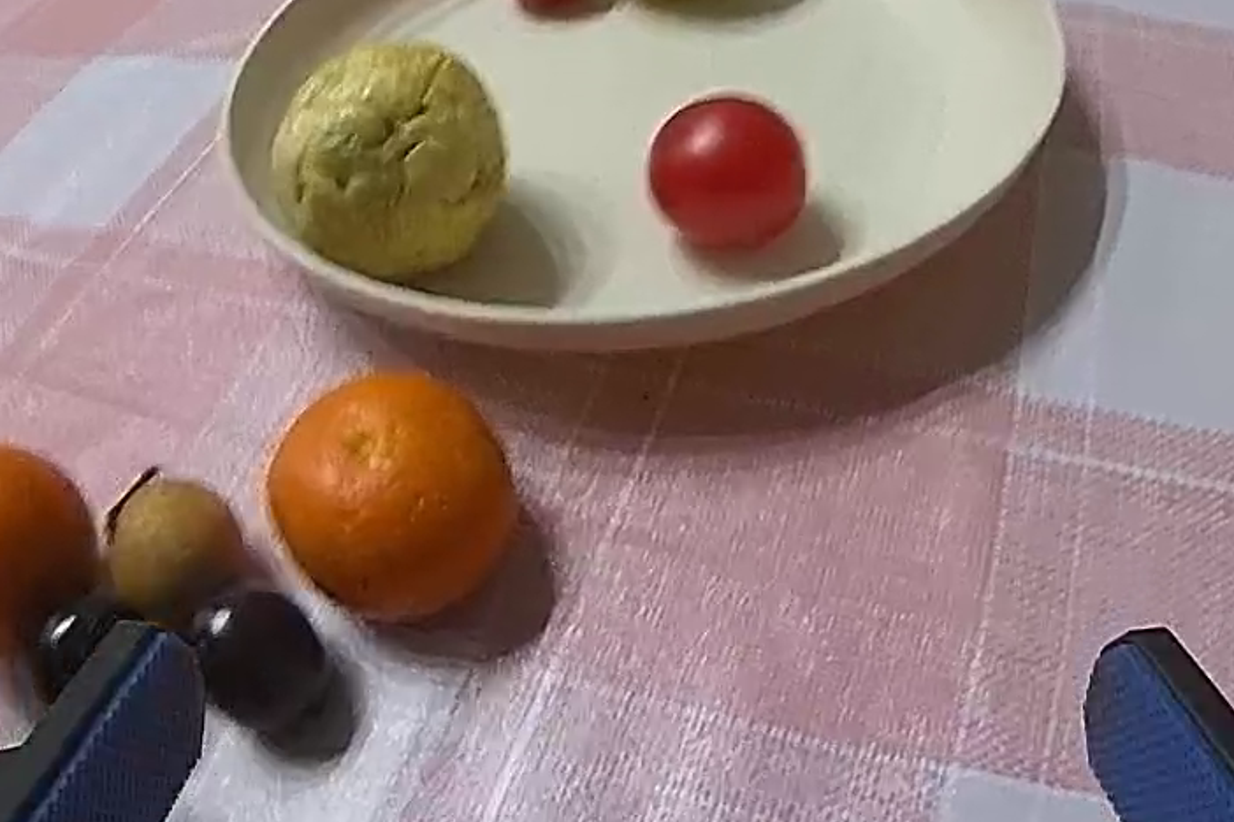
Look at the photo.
- If I crop a thin strip at a time from the left side, which of the small brown fruit at x=174, y=548 or the orange at x=394, y=496 stays in the picture longer?
- The orange.
- After turning the image a quarter turn clockwise, would the orange at x=394, y=496 sit below or above the small brown fruit at x=174, y=548?
- Below.
- Suppose the image is mirrored so that its top and bottom trade places. Is the cream plate at x=965, y=9 then on the right or left side?
- Right.
